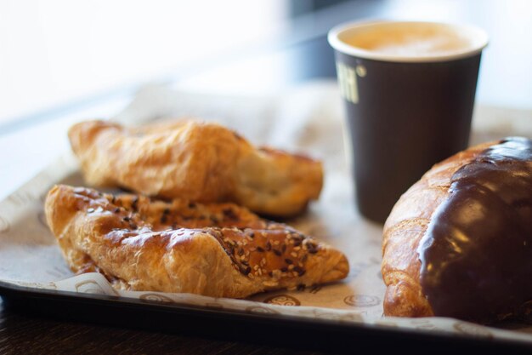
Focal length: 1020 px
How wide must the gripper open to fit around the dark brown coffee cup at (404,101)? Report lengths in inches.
That'd be about 2.7 inches.
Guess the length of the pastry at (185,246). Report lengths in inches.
5.4 inches, roughly.
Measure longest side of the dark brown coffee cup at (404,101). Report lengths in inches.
Best guess, 4.1 inches.
